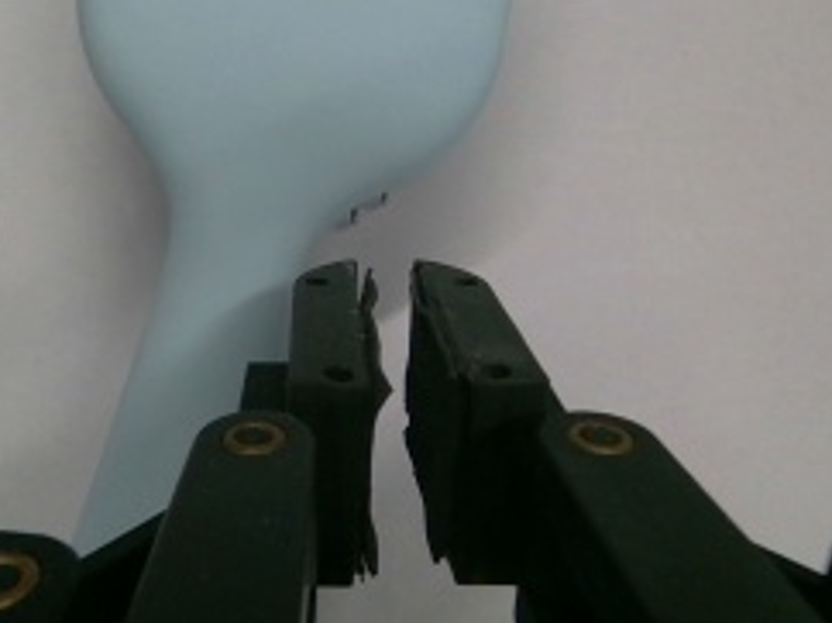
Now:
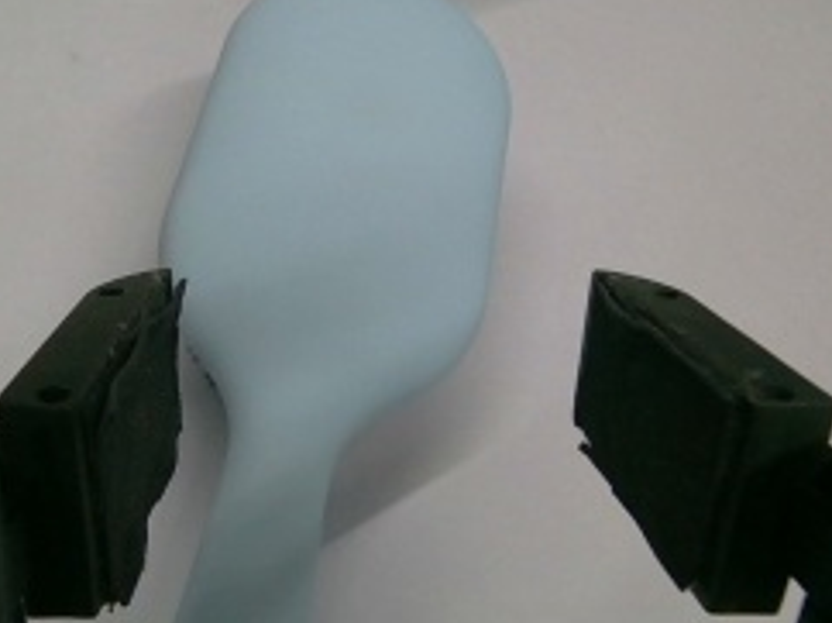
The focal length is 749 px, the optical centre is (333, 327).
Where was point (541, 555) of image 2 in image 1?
[561, 379]
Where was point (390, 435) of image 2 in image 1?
[383, 241]
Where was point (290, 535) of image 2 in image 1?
[241, 348]
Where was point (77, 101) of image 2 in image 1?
out of view
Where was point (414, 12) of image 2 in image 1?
out of view
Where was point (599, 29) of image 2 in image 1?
out of view
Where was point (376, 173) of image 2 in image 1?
out of view
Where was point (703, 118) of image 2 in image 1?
out of view
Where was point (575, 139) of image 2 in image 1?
out of view
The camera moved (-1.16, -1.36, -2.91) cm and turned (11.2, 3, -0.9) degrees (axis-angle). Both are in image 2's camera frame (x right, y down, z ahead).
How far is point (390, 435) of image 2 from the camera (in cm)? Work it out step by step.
Match in image 1: (383, 241)
Lens distortion: small
With the camera's turn undone = (383, 241) rotated by (-11.2, -3, 0.9) degrees = (344, 388)
Parallax in y = 388 − 435 = -47 px
Pixels from centre = 388 − 327 = 61 px
Depth = (focal length × move down − pixels from centre × move ahead) ÷ parallax = (749 × (-1.36) − 61 × (-2.91)) ÷ (-47) = (-1018.64 − (-177.51)) ÷ (-47) = -841.13 ÷ (-47) = 17.9 cm
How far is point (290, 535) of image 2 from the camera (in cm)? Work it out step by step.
Match in image 1: (241, 348)
Lens distortion: small
With the camera's turn undone = (241, 348) rotated by (-11.2, -3, 0.9) degrees = (196, 496)
Parallax in x = 196 − 290 = -94 px
Pixels from centre = 196 − 333 = -137 px
Depth = (focal length × move right − pixels from centre × move ahead) ÷ parallax = (749 × (-1.16) − (-137) × (-2.91)) ÷ (-94) = (-868.84 − 398.67) ÷ (-94) = -1267.51 ÷ (-94) = 13.5 cm
